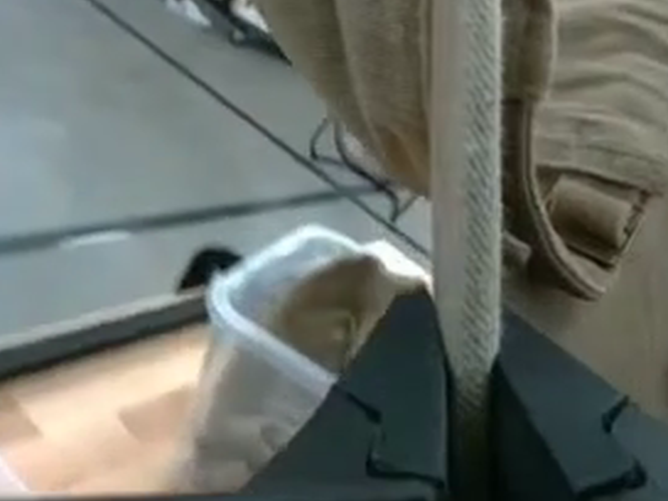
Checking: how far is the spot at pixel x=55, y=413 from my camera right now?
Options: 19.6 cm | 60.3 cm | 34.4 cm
60.3 cm
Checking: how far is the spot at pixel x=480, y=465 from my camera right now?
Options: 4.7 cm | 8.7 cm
8.7 cm
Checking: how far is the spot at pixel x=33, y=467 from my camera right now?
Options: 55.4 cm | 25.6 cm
55.4 cm
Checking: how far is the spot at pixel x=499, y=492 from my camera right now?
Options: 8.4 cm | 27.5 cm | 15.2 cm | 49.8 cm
8.4 cm
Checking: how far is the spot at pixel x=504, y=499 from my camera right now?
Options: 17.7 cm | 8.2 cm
8.2 cm
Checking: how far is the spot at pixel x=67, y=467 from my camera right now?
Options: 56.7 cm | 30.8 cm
56.7 cm
